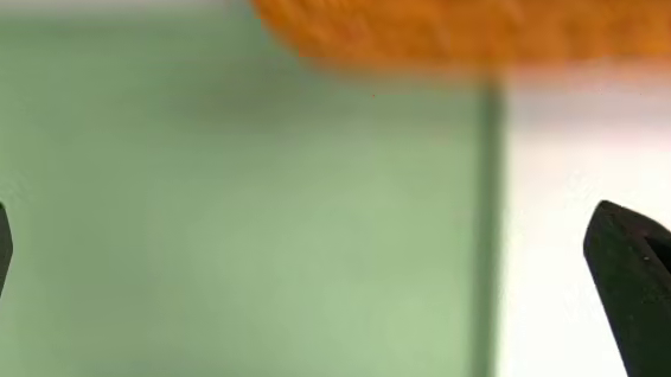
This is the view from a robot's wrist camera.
The z-distance from the camera to the spot at pixel (149,279) is 0.278m.
In camera coordinates, the spot at pixel (471,240) has a depth of 0.283m.
For the spot at pixel (16,33) versus the spot at pixel (652,264), the deeper object is the spot at pixel (16,33).
The spot at pixel (547,363) sits 0.284m from the camera.
Looking at the spot at pixel (407,37) and the spot at pixel (52,294), the one further back is the spot at pixel (52,294).
The Euclidean distance from the spot at pixel (471,240) to the spot at pixel (652,264) measures 0.176m.
The 3D distance between the spot at pixel (16,33) and the spot at pixel (407,37) comes to 0.161m.
